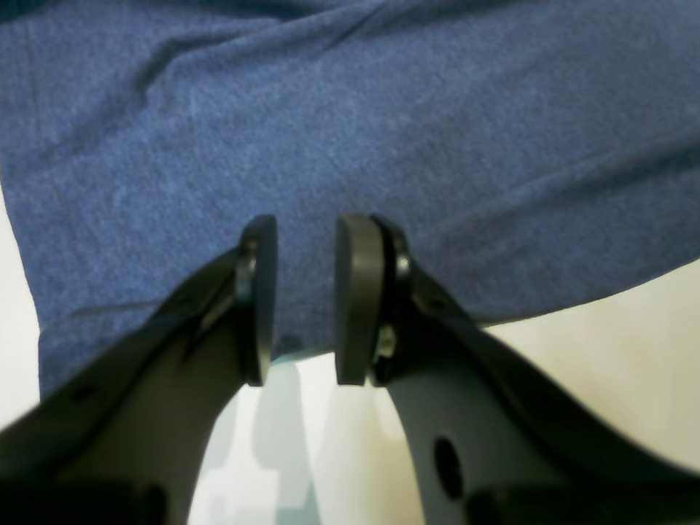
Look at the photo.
Operator: Does the spot at (504, 86) lie farther from the camera than the spot at (408, 403)?
Robot: yep
Operator: Need depth of the spot at (596, 36) from the camera. In centimeters, please. No need to be exact. Tell me briefly.
Robot: Roughly 29 centimeters.
Operator: When you look at this picture and think about how far things are from the camera, which would you say is nearer, the spot at (208, 464) or the spot at (57, 47)? Tell me briefly.
Robot: It looks like the spot at (208, 464) is nearer.
Operator: What distance separates the spot at (596, 36) from the spot at (57, 47)? In centimeters, please. No need to be exact. Tell me briefly.
Robot: ~35 centimeters
